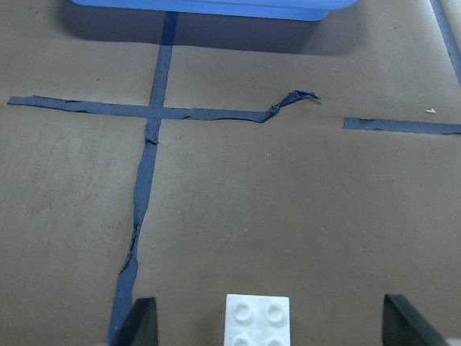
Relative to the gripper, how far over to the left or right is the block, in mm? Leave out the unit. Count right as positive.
-3
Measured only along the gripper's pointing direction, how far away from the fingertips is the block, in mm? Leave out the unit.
19
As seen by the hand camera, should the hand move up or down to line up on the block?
down
